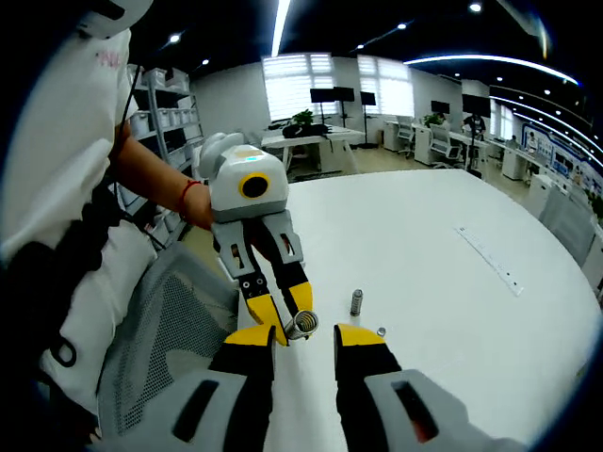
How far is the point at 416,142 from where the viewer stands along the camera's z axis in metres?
3.199

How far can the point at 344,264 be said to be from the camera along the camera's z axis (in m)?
0.411

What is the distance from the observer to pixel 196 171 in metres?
1.737

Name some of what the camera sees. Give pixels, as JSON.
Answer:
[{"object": "spring", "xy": [301, 323]}]

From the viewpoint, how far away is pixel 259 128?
3928mm

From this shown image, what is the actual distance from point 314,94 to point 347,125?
115.5 cm

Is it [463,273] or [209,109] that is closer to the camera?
[463,273]

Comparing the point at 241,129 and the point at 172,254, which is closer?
the point at 172,254

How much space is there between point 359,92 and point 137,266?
203.62 inches

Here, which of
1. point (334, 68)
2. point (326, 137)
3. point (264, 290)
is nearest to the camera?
point (264, 290)

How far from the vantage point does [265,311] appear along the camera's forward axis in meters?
0.154

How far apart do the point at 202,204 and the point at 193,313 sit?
7.57 inches

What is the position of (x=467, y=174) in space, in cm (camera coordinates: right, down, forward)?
(94.4, -34.1, 82.9)

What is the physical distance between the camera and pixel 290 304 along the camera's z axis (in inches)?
6.84

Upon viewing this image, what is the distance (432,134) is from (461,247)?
3556mm

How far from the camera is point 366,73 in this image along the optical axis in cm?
350.2

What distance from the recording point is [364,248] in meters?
0.447

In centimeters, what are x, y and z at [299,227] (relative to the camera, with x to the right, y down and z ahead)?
(-1.6, -1.6, 54.5)
